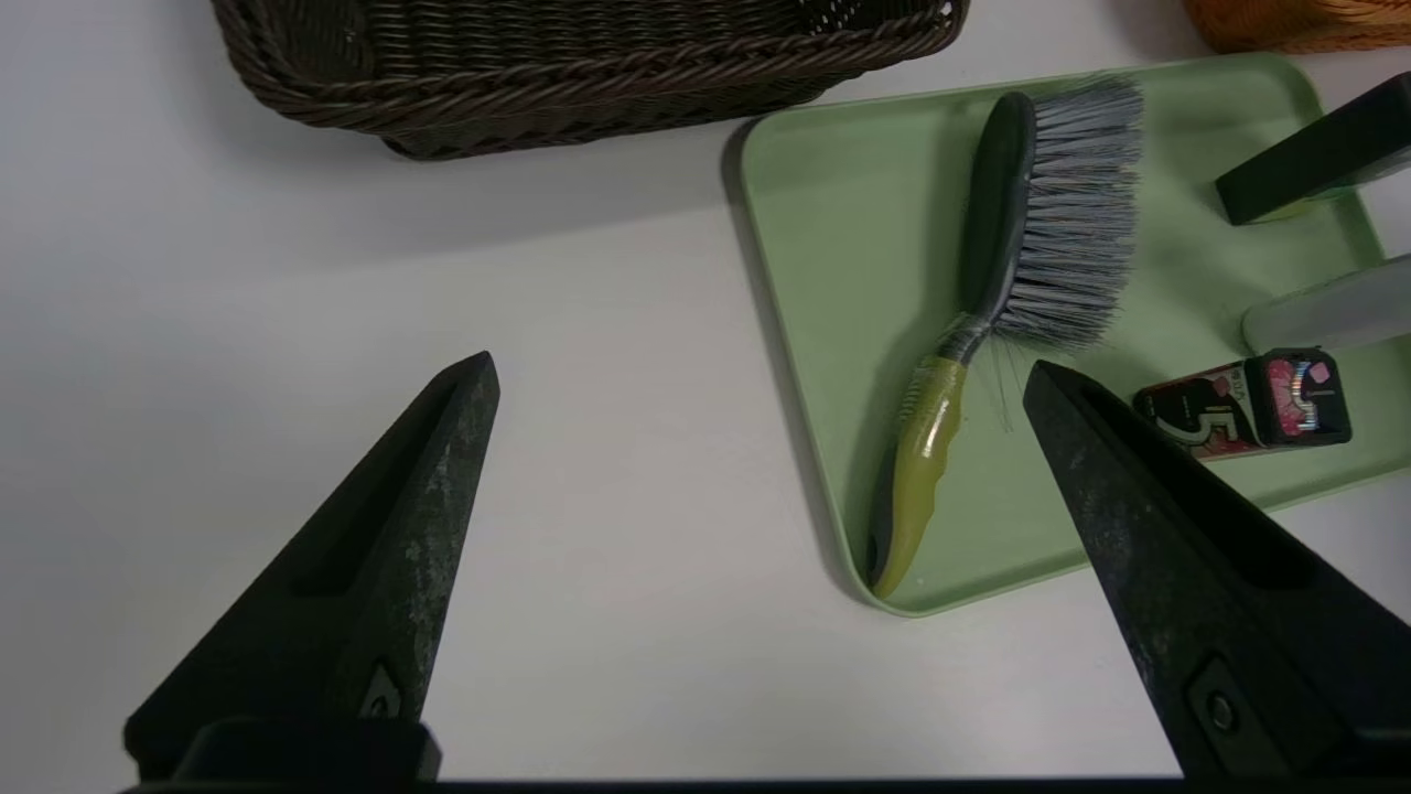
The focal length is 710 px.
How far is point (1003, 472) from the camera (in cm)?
36.9
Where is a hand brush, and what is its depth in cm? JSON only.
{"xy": [1051, 213], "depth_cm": 35.5}
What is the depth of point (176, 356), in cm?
31.9
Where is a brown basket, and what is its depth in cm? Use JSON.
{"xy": [463, 78], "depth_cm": 26.2}
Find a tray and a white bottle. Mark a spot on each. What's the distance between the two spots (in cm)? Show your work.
Tray: at (854, 169), depth ≈ 39.1 cm
White bottle: at (1349, 312), depth ≈ 35.1 cm
Difference in the image plane ≈ 25.3 cm
Depth difference = 39.1 - 35.1 = 4.0 cm
Straight-line distance = sqrt(difference in the image plane^2 + depth difference^2) = sqrt(25.3^2 + 4.0^2) = 25.6 cm
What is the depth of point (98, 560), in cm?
29.8
